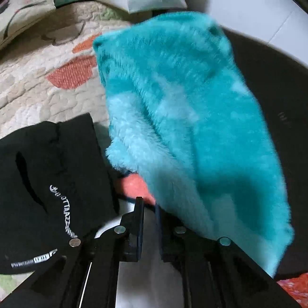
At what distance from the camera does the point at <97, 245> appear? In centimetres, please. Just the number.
6.0

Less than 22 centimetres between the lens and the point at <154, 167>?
yes

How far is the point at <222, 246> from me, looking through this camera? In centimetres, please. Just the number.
5.9

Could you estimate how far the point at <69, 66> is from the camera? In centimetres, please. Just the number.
20.0

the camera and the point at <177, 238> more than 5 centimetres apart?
yes

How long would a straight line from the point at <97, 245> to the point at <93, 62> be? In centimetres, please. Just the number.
27.3

